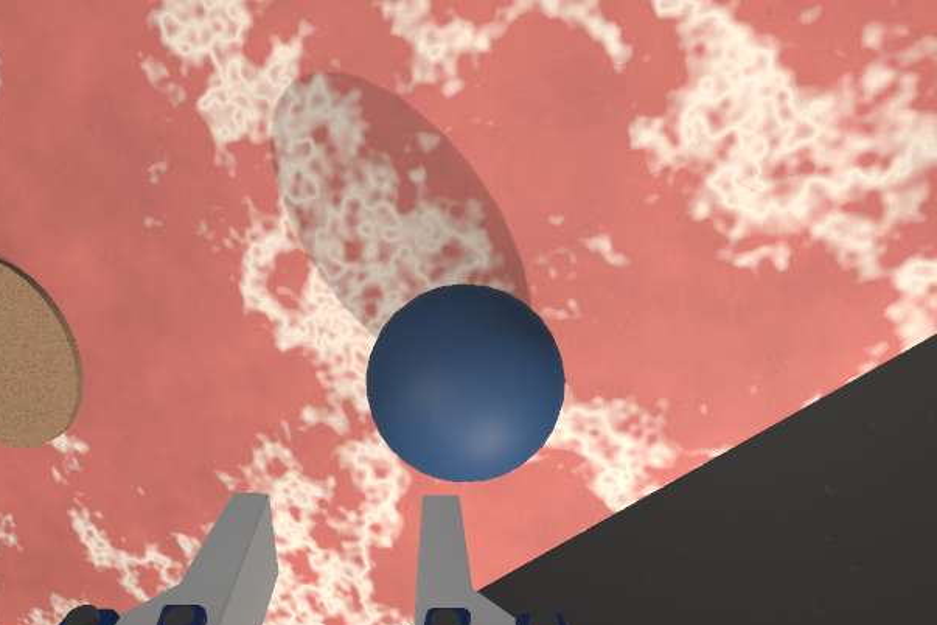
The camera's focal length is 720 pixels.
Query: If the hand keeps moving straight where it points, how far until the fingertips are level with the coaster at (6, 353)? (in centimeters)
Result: 18.9
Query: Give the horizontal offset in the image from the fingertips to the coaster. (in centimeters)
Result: left 19.0
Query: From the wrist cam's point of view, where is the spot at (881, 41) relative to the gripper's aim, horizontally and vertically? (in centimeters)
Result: right 14.4, up 9.0
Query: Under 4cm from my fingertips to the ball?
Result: no
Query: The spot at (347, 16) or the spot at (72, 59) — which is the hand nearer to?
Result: spot at (347, 16)
